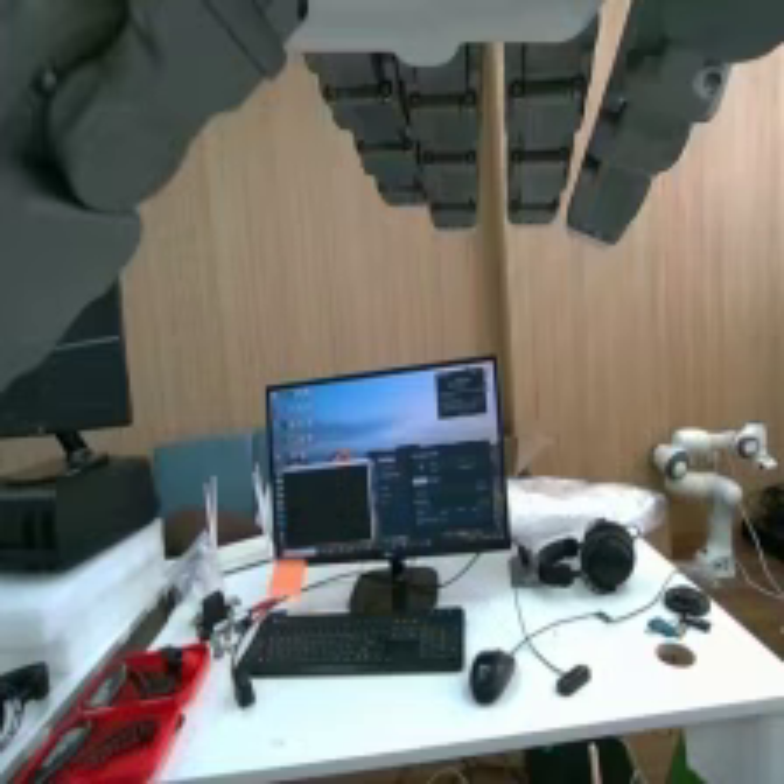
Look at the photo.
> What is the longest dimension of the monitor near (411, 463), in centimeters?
53.1cm
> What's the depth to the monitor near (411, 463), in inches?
42.4in
